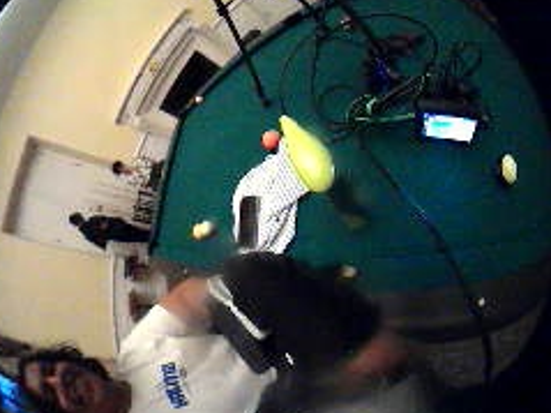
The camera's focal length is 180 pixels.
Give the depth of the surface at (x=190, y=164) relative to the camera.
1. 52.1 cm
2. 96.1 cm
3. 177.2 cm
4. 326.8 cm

2

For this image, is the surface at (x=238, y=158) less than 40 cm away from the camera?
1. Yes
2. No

2

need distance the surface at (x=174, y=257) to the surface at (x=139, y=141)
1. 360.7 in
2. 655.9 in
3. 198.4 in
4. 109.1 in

4

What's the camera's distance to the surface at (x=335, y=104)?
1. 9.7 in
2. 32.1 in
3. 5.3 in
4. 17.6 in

4

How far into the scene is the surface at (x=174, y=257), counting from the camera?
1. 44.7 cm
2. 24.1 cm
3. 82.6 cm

3

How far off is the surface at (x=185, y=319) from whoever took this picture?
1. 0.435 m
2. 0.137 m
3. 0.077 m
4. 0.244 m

1

